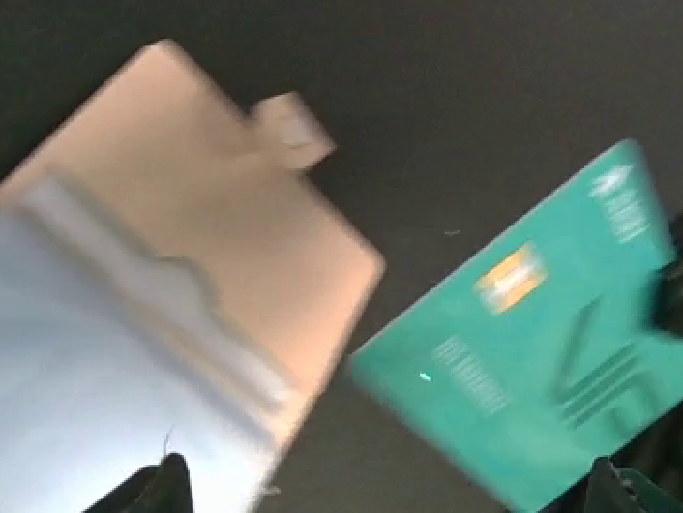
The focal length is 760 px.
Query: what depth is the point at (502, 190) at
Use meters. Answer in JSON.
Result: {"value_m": 0.329}
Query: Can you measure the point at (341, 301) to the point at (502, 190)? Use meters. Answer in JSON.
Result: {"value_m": 0.115}
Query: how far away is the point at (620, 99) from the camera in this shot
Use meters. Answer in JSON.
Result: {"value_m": 0.434}
